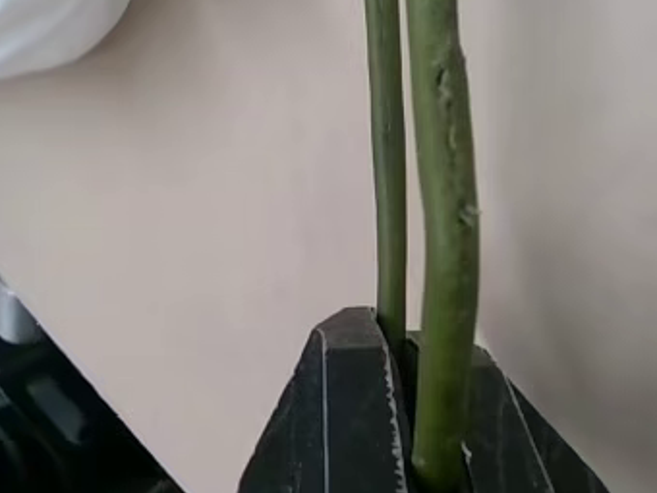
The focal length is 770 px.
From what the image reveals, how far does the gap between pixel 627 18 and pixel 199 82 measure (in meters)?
0.089

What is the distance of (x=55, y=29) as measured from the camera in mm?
183

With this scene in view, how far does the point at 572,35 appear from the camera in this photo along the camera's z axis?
0.373 ft

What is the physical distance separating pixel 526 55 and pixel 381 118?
34 mm

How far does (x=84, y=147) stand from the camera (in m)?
0.202

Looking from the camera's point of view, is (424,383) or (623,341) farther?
(623,341)

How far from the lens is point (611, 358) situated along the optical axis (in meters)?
0.114

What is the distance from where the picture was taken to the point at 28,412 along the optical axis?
0.425 metres

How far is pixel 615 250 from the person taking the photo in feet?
0.369

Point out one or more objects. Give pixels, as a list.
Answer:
- green-grey wire [435, 118]

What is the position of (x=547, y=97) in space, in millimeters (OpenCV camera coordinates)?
(33, -23, 117)

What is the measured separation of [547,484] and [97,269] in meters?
0.165

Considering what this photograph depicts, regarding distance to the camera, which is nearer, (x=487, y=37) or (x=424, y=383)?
(x=424, y=383)

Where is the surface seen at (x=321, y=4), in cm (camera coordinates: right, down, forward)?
(-0.1, -4.3, 14.0)

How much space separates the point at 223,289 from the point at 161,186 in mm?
30

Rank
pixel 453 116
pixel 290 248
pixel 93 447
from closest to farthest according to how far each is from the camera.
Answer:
pixel 453 116 < pixel 290 248 < pixel 93 447

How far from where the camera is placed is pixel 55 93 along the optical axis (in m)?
0.207

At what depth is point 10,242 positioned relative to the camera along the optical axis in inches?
9.39
